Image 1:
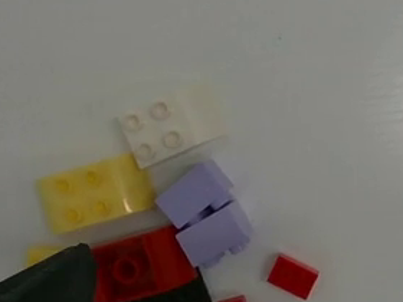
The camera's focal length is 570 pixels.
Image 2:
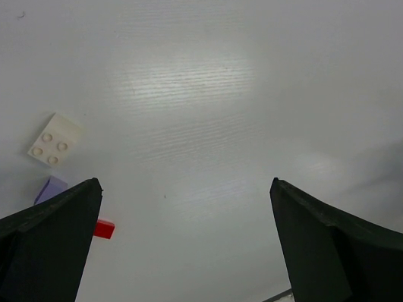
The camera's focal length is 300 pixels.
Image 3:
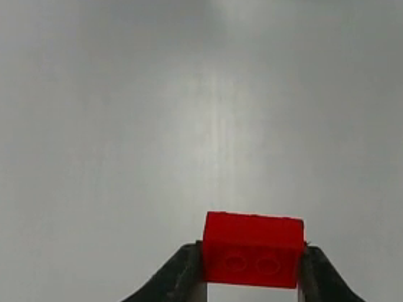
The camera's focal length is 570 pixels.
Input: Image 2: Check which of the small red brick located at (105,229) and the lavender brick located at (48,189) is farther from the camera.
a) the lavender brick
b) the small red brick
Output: b) the small red brick
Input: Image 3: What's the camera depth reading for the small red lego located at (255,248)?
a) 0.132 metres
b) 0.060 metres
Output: a) 0.132 metres
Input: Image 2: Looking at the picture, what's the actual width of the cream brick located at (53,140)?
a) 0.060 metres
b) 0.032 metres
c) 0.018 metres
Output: b) 0.032 metres
